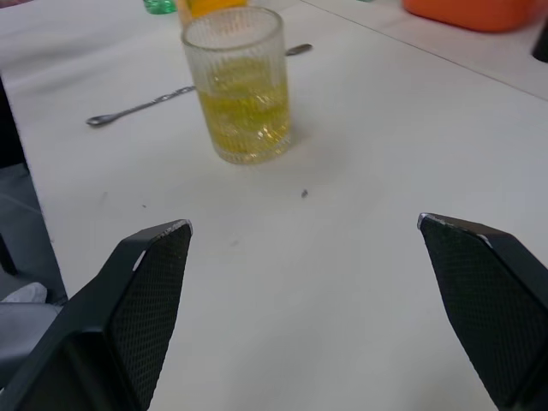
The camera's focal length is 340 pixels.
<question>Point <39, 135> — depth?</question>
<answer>32.8 centimetres</answer>
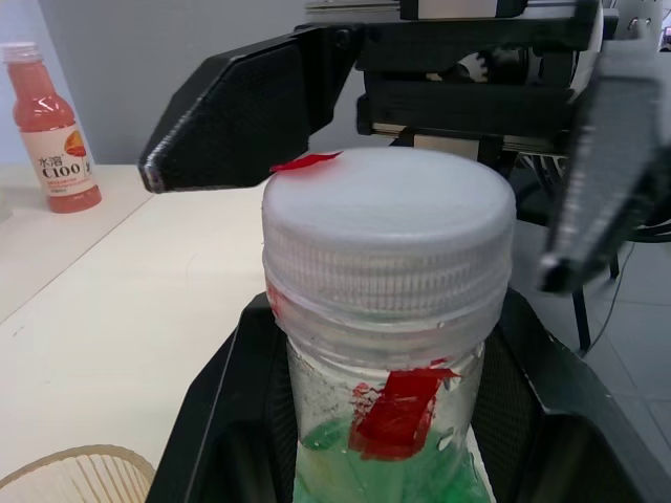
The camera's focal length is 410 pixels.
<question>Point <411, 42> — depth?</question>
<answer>10.1 centimetres</answer>
